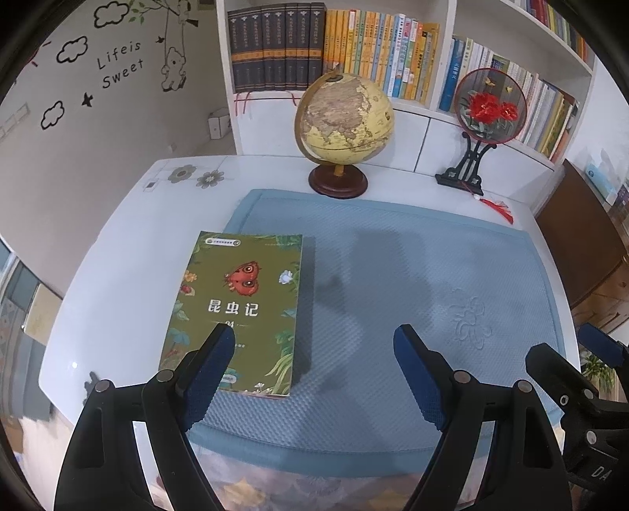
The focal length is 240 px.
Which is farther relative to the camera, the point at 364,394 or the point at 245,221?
the point at 245,221

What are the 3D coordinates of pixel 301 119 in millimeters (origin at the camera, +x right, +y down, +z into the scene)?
(-19, -249, 372)

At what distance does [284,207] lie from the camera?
1.578ft

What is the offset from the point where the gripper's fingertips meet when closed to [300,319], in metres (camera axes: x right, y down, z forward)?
(-0.016, 0.049, 0.213)

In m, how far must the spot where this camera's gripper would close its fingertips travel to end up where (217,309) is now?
0.20

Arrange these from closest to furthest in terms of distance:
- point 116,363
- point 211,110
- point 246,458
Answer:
point 246,458 < point 116,363 < point 211,110

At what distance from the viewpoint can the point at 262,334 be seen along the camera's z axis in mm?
271

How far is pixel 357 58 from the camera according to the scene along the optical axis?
40.8cm

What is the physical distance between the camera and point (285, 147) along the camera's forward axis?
0.60 m

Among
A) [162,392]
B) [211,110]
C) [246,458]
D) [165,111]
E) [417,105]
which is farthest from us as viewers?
[211,110]

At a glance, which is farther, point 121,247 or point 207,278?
point 121,247

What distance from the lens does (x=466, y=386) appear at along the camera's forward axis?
64mm

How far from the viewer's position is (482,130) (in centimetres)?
41.8

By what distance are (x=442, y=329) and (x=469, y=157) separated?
1.524ft

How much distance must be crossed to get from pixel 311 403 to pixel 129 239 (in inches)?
20.22

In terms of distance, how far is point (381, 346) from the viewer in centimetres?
32.1

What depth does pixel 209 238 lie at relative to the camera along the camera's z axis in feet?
1.15

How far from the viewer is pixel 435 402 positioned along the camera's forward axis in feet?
0.22

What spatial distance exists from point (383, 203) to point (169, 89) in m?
2.03

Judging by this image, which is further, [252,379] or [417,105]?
[417,105]

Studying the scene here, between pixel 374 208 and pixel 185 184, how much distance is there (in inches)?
18.93

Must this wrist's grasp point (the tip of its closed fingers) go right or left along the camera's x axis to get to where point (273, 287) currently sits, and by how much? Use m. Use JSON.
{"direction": "left", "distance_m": 0.049}

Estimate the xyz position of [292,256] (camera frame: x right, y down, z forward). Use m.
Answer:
(-0.027, -0.007, 0.335)

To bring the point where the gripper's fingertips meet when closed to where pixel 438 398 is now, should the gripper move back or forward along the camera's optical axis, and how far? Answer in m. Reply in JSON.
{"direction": "back", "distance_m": 0.066}

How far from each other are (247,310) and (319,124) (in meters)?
0.32

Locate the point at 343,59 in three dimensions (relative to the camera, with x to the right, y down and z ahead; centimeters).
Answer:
(7.5, -47.4, 41.7)

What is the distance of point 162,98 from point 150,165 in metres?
0.57
